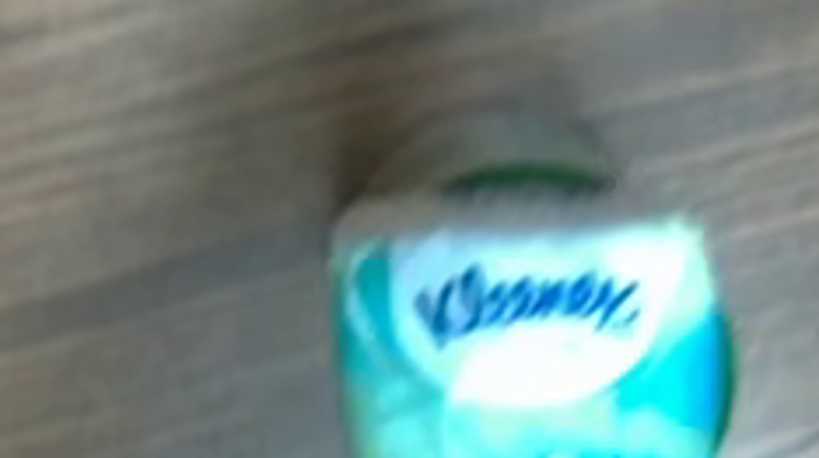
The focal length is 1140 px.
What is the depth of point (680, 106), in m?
0.26
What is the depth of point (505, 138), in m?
0.26
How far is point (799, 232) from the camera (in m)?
0.27
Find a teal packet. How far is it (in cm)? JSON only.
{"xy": [537, 358], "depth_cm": 15.3}
